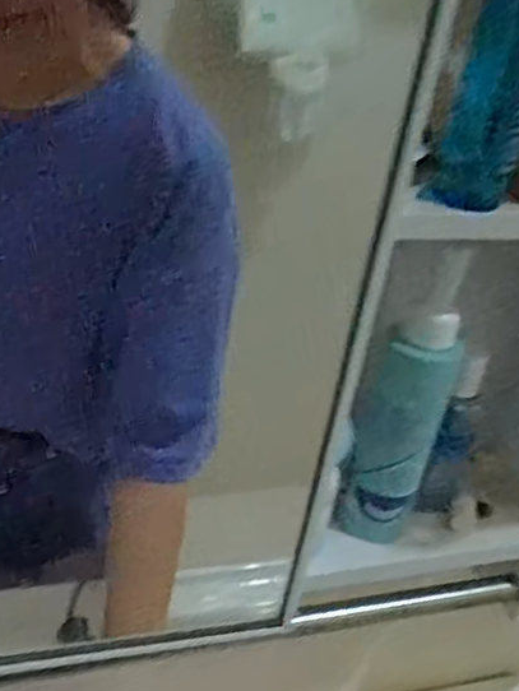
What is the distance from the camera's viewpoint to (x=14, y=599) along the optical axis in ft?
2.46

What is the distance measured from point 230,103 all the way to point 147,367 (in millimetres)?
951

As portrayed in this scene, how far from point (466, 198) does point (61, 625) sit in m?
0.52

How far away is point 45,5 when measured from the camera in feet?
2.40

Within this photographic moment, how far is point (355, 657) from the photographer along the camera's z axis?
70.7 cm

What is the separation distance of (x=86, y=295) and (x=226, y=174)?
0.549 ft

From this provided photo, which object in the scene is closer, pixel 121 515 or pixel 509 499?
pixel 509 499

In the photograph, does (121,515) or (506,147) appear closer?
(506,147)

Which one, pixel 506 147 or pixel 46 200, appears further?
pixel 46 200

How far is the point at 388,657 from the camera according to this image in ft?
2.34

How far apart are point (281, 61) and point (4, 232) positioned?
85.7 centimetres

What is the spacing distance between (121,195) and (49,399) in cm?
20.8

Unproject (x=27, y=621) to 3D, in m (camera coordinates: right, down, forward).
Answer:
(-0.210, 0.250, 0.716)

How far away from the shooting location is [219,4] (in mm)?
1553

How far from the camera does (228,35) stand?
5.076 feet

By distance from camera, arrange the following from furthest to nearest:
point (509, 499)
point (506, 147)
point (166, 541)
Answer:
point (166, 541) > point (509, 499) > point (506, 147)

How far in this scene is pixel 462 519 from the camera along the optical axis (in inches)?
20.59

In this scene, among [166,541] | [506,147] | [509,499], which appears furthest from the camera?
[166,541]

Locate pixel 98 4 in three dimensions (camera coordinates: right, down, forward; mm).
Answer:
(-135, -281, 720)

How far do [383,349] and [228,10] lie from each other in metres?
1.24

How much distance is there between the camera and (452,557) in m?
0.49

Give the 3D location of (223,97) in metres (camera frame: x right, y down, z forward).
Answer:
(-0.070, -0.451, 1.595)

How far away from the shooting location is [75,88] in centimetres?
74.3
